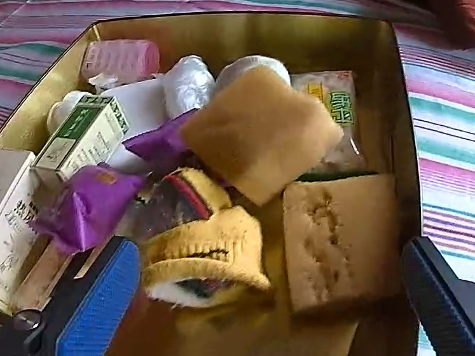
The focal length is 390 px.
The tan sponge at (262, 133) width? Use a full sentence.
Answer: To grasp the tan sponge at (262, 133), the gripper must open about 5.9 cm.
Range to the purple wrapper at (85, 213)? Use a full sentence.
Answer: The camera is separated from the purple wrapper at (85, 213) by 17.5 cm.
